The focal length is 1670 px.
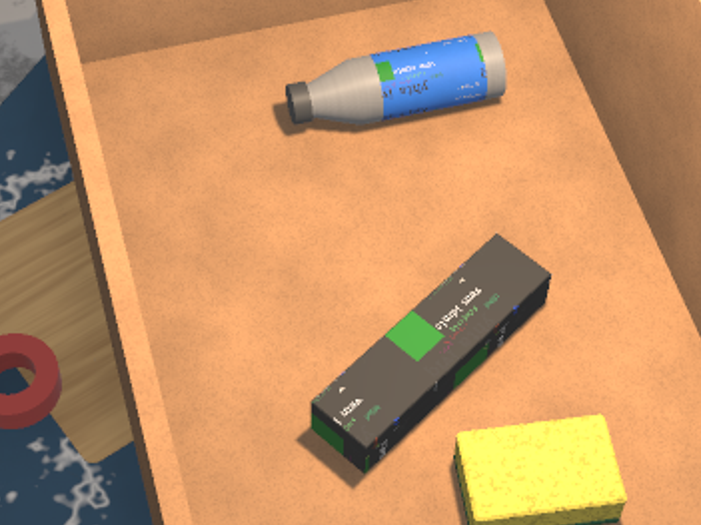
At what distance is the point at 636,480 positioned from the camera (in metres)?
1.08

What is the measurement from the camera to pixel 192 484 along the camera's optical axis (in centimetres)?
106.7

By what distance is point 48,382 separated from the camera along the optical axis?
1088mm

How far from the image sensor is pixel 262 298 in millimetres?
1148

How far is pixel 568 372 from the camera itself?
44.11 inches

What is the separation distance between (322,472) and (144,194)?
0.26m

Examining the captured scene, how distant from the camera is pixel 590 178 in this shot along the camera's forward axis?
121.3 centimetres

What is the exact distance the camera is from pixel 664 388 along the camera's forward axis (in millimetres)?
1115

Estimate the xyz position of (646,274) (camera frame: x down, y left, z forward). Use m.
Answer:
(0.008, -0.206, 1.166)

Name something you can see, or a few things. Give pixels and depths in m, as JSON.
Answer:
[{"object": "box", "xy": [428, 352], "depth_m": 1.084}, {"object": "bottle", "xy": [404, 82], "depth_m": 1.203}, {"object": "sponge", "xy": [538, 478], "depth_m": 1.040}]

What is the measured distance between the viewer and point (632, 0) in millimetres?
1128

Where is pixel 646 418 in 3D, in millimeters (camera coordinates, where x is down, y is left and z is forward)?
(102, -194, 1102)
